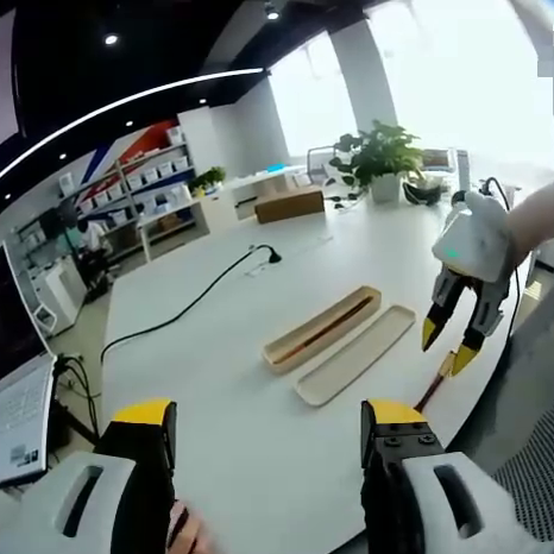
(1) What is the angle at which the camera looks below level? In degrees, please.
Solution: 28°
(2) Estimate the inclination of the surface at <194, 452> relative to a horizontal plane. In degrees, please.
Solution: 0°
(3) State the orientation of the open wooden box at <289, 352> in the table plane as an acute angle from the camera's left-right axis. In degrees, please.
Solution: 31°
